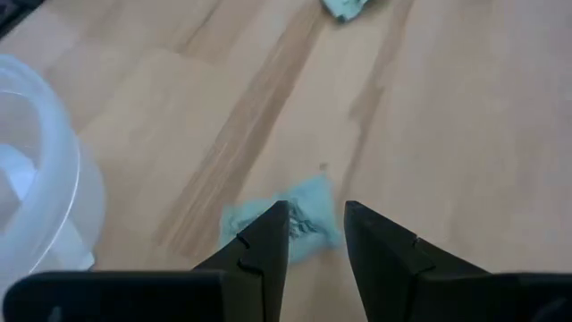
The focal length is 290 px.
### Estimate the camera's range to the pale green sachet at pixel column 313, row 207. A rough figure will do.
That's 13 centimeters.

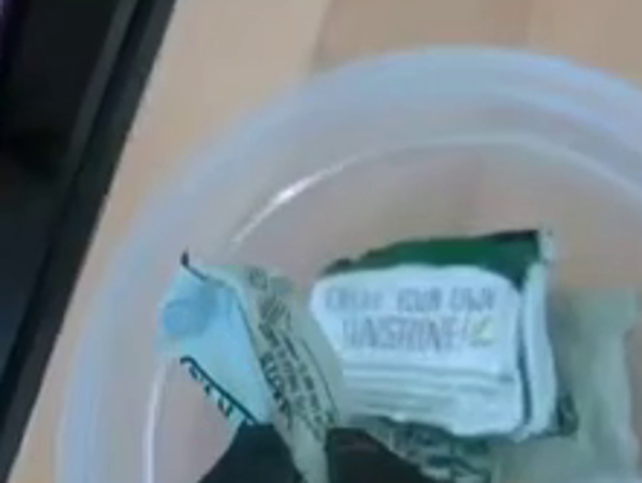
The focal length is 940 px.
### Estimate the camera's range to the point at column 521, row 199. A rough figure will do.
That's 19 centimeters.

